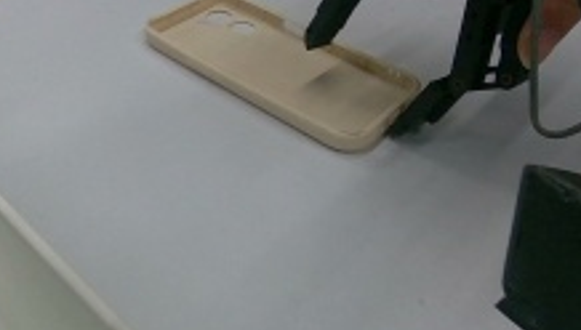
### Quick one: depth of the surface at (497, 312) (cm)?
25.5

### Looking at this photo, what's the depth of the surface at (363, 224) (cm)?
28.0

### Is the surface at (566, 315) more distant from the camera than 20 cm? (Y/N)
N.

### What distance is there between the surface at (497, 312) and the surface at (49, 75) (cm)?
27.0

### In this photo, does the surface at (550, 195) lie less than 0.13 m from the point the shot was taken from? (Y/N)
Y.

